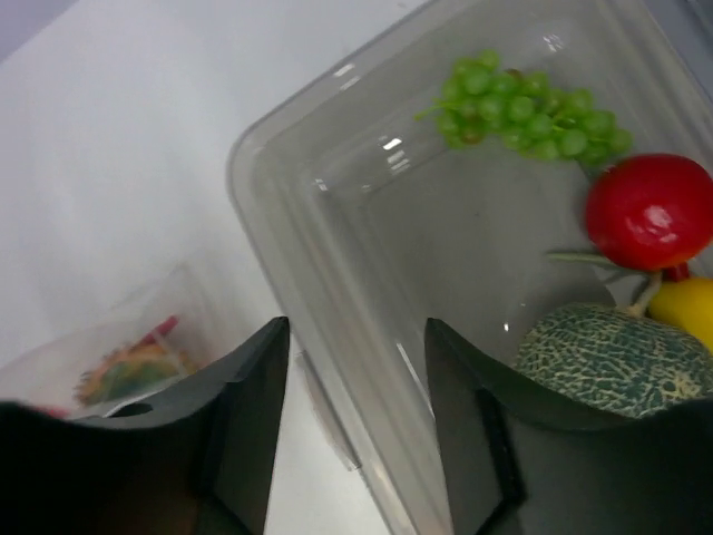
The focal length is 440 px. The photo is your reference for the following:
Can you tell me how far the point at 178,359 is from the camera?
432mm

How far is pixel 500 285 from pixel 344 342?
0.144 meters

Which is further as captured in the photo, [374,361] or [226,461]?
[374,361]

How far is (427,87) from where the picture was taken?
1.216 feet

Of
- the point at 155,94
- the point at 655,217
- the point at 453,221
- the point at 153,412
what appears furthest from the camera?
the point at 155,94

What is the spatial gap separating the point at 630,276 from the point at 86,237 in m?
0.529

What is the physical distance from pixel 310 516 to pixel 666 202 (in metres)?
0.387

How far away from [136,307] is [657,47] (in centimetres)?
52.2

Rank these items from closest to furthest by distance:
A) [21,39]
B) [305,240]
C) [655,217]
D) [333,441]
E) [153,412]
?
[153,412], [655,217], [333,441], [305,240], [21,39]

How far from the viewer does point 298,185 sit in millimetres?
406

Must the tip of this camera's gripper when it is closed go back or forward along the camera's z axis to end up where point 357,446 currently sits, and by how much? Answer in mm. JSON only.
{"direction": "forward", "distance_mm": 154}

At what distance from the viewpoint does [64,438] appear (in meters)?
0.040

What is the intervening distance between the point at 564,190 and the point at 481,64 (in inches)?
4.58

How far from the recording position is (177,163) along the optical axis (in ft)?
1.446

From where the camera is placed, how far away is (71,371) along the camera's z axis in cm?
48.4

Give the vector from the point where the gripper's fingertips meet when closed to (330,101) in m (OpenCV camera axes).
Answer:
(-0.020, -0.142, 0.165)

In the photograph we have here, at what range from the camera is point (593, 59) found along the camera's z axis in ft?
1.103

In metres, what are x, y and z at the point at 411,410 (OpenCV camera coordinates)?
(0.044, 0.120, 0.380)

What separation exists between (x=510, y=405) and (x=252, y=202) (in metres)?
0.285

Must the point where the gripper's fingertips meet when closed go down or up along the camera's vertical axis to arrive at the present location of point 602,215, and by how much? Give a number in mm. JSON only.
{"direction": "up", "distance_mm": 57}

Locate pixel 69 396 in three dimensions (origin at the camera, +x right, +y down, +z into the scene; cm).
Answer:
(-32.8, 13.9, 48.6)

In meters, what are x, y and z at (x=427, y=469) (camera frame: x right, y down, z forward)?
(0.057, 0.171, 0.377)

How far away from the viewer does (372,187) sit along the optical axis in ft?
1.268

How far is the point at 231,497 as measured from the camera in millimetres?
79

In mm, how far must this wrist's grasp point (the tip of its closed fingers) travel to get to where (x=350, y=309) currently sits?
244

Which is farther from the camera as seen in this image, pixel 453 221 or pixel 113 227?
pixel 113 227

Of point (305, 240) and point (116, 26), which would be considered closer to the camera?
point (305, 240)
